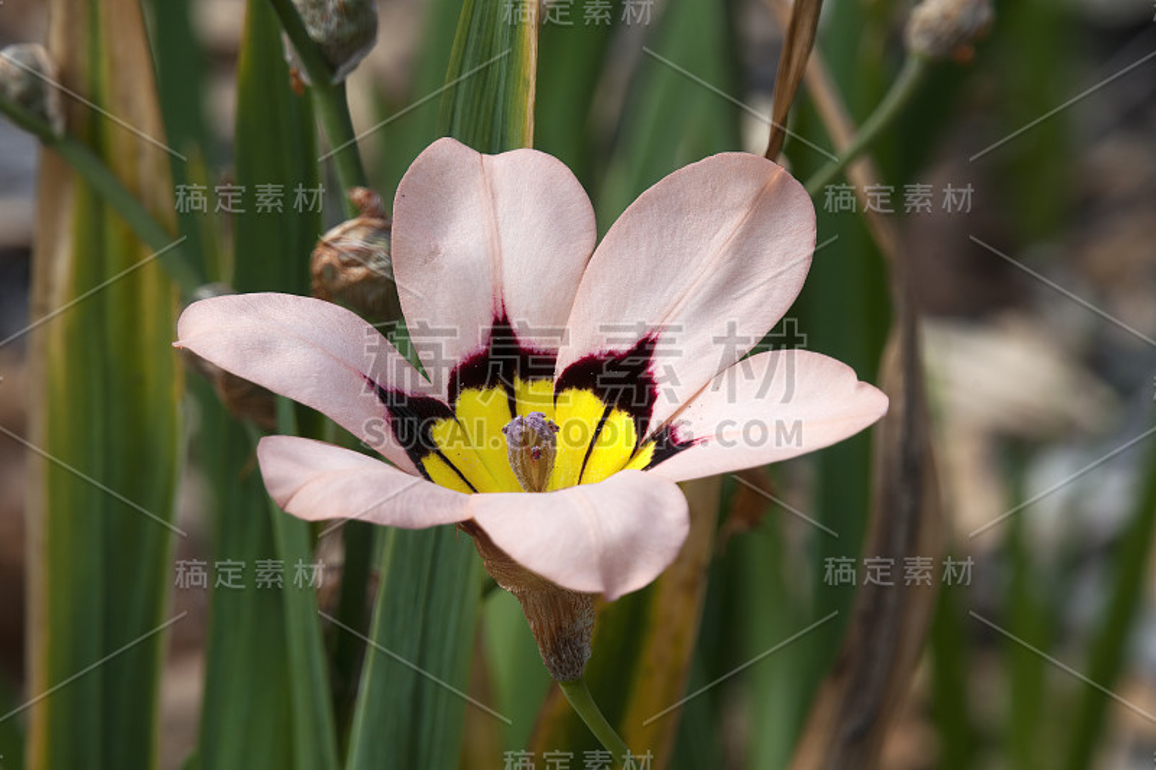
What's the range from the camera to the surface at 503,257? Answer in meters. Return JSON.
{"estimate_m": 0.151}
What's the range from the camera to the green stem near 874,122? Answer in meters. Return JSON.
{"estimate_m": 0.178}
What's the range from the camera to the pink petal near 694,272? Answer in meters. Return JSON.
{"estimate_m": 0.146}
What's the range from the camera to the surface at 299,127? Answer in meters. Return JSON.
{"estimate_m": 0.181}
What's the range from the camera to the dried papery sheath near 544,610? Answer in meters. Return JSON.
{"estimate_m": 0.139}
